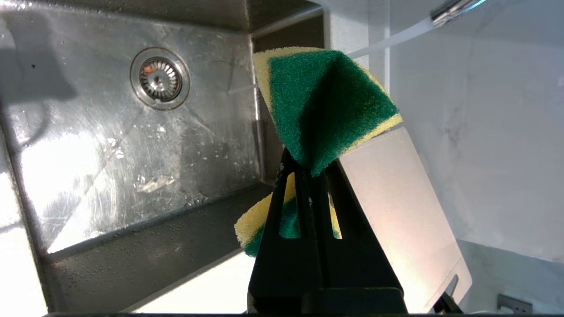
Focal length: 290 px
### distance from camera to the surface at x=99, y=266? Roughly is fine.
From the lens, the surface at x=99, y=266 is about 402 millimeters away.

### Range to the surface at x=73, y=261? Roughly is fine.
In camera coordinates, the surface at x=73, y=261 has a depth of 415 millimeters.

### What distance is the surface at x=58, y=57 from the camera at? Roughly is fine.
The camera is separated from the surface at x=58, y=57 by 423 millimeters.

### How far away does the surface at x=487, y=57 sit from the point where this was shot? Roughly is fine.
Looking through the camera, the surface at x=487, y=57 is about 488 millimeters away.

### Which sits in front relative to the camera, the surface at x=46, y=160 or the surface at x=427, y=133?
Of the surface at x=46, y=160 and the surface at x=427, y=133, nearest the camera position is the surface at x=46, y=160.

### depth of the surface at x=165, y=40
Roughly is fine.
The depth of the surface at x=165, y=40 is 528 millimeters.

